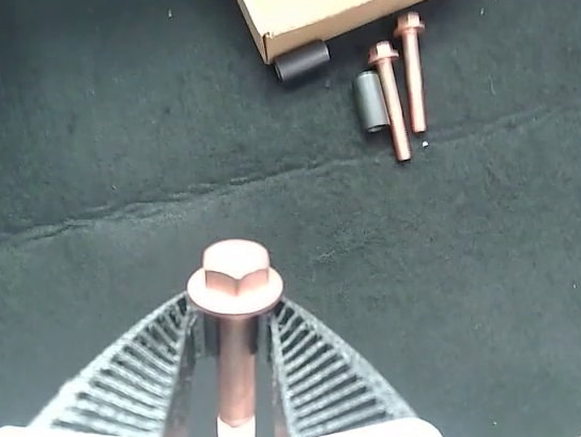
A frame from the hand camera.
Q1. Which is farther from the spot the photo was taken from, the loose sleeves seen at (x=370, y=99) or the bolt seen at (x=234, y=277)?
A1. Of the loose sleeves seen at (x=370, y=99) and the bolt seen at (x=234, y=277), the more remote from the camera is the loose sleeves.

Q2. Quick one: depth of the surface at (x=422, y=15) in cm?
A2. The range from the camera to the surface at (x=422, y=15) is 33.0 centimetres.

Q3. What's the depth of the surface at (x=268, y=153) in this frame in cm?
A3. Seen from the camera, the surface at (x=268, y=153) lies at a depth of 32.1 centimetres.

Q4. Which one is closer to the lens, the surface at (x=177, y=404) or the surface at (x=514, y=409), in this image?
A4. Of the two, the surface at (x=177, y=404) and the surface at (x=514, y=409), the one nearest the camera is the surface at (x=177, y=404).

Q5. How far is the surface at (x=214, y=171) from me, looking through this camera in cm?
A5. The surface at (x=214, y=171) is at a depth of 31.9 centimetres.

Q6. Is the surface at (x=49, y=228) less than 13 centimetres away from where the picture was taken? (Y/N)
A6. N

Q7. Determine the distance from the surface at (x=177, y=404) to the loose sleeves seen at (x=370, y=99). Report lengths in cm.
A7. The direct distance between the surface at (x=177, y=404) and the loose sleeves seen at (x=370, y=99) works out to 25.9 centimetres.

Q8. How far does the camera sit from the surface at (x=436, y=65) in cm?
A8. The surface at (x=436, y=65) appears at a camera distance of 32.7 centimetres.

